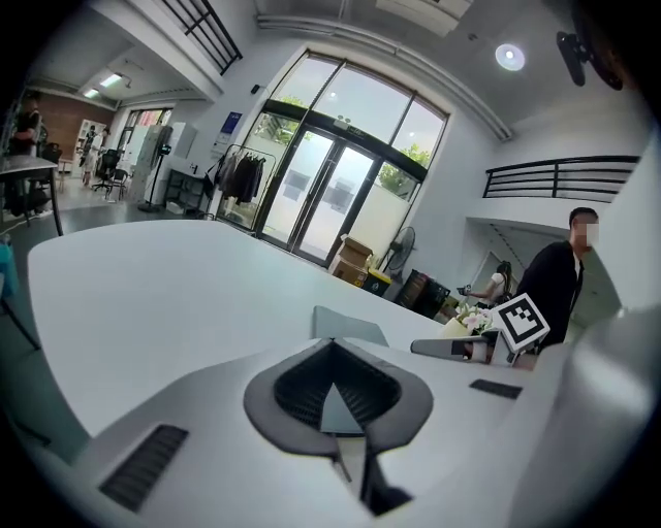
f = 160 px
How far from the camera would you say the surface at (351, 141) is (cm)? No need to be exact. 233 cm.
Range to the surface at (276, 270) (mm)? 391 mm.
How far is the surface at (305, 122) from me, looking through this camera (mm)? 2205 mm.
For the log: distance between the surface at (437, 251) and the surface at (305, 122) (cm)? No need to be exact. 342 cm.
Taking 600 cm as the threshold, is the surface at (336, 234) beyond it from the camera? No.
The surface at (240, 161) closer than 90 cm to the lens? No.
